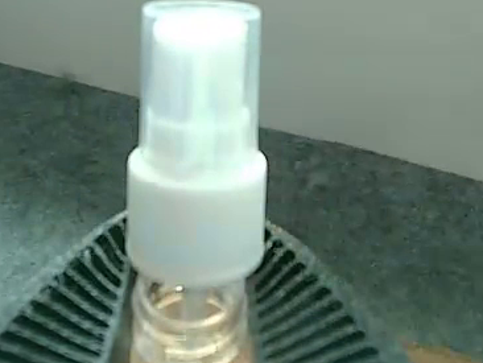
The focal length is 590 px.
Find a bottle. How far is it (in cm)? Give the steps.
Location: (195, 166)
Opposite edges: (127, 207), (264, 207)
Apparent size = 264 - 127 = 137 px
Real size ≈ 2.1 cm
Depth = focal length * real size / apparent size = 590 * 2.1 / 137 = 9.0 cm
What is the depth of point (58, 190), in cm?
28.1
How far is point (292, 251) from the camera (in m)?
0.102
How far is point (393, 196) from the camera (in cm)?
29.0
